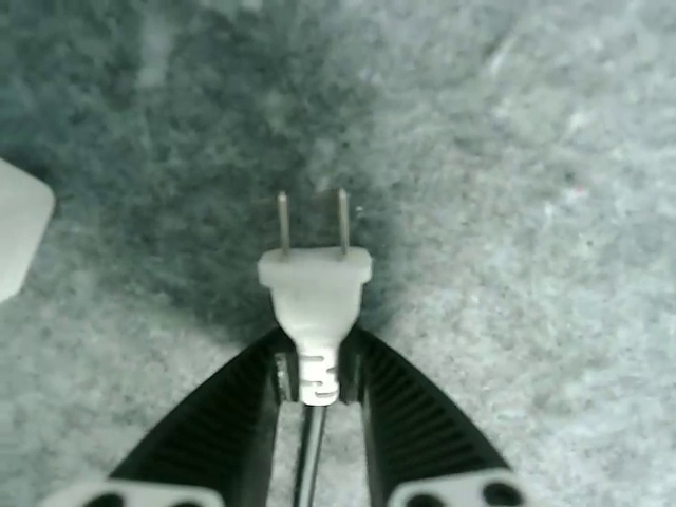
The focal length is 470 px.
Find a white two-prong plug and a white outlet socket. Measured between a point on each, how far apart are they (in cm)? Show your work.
White two-prong plug: at (315, 285), depth ≈ 10.0 cm
White outlet socket: at (16, 238), depth ≈ 9.8 cm
Difference across the image ≈ 6.2 cm
Depth difference = 10.0 - 9.8 = 0.2 cm
Distance = sqrt(difference across the image^2 + depth difference^2) = sqrt(6.2^2 + 0.2^2) = 6.2 cm
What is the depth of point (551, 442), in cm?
12.8
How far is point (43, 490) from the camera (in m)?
0.13
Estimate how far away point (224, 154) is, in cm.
10.1
